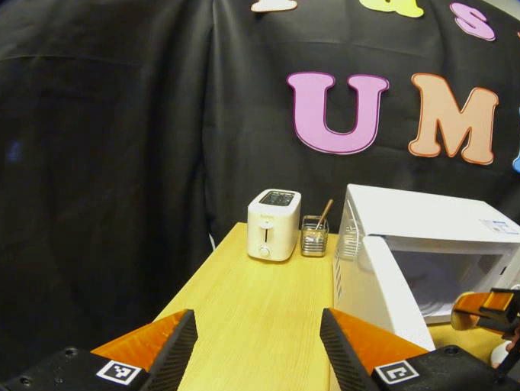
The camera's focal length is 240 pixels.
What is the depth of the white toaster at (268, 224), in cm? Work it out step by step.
Real size ≈ 13.1 cm
Edge pixels: (247, 223), (298, 226)
Apparent size = √((298 - 247)² + (226 - 223)²) = 51 px
Depth = focal length · real size / apparent size = 240 · 13.1 / 51 = 61.6 cm
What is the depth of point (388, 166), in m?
0.687
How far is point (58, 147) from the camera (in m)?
0.348
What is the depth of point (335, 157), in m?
0.736
